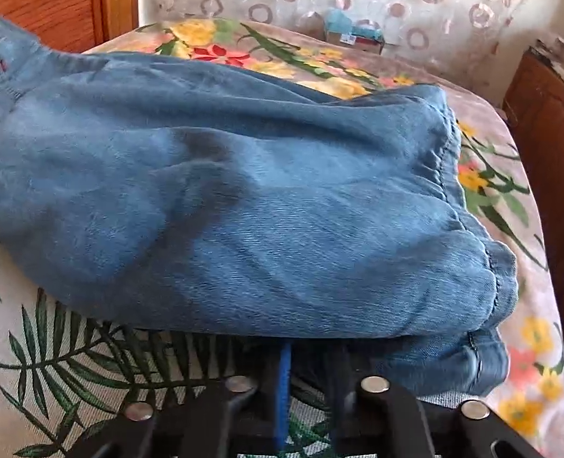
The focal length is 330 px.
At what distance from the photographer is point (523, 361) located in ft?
1.245

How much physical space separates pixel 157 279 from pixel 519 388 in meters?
0.509

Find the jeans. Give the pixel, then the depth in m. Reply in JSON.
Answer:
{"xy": [229, 207], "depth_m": 0.100}

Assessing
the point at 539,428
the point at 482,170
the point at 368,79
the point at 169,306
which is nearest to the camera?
the point at 169,306

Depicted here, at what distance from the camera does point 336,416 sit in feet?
0.225

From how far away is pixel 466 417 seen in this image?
5.7 centimetres

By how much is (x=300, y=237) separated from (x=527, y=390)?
49.2 centimetres

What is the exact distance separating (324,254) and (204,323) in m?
0.041

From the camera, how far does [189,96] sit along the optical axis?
0.178 m

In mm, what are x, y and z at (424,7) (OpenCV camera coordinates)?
(737, -1209, 1365)

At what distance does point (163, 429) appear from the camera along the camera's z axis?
63 mm

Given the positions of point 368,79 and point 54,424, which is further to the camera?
point 368,79

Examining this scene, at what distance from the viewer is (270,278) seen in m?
0.092

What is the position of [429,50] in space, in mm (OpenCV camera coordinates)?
(797, -1005, 1511)

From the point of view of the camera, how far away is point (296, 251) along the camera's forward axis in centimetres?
9.6

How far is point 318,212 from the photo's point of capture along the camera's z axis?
0.103m

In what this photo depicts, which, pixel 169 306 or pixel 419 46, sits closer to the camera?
pixel 169 306

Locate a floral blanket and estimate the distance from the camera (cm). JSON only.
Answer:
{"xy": [519, 355], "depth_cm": 38.8}
